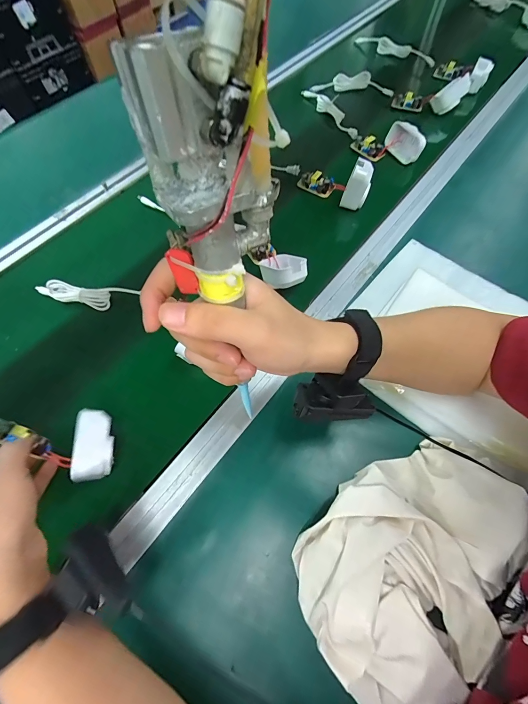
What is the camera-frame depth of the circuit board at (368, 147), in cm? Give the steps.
Edge pixels: (357, 136), (381, 158)
True size across the line of sight: about 6.1 cm
Size in the image = sqrt((381 - 357)^2 + (158 - 136)^2) = 33 px
Focal length: about 320 px
Distance = focal length * true size / size in the image = 320 * 6.1 / 33 = 59.2 cm
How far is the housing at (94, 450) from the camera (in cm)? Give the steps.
Edge pixels: (98, 410), (89, 481)
True size across the line of sight: about 7.5 cm
Size in the image = sqrt((98 - 89)^2 + (481 - 410)^2) = 72 px
Distance = focal length * true size / size in the image = 320 * 7.5 / 72 = 33.3 cm
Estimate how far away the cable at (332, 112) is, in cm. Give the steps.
Edge pixels: (303, 90), (359, 136)
True size across the line of sight: about 14.8 cm
Size in the image = sqrt((359 - 303)^2 + (136 - 90)^2) = 72 px
Distance = focal length * true size / size in the image = 320 * 14.8 / 72 = 65.8 cm
